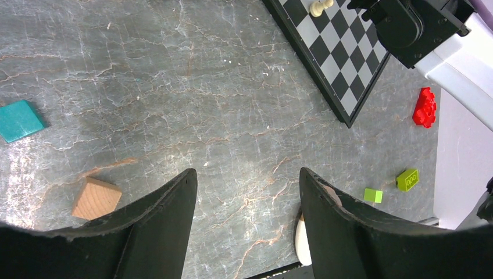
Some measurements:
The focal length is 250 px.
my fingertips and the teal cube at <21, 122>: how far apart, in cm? 18.0 cm.
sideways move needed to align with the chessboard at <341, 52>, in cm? 15.4 cm right.
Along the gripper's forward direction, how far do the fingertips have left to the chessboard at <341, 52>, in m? About 0.292 m along the axis.
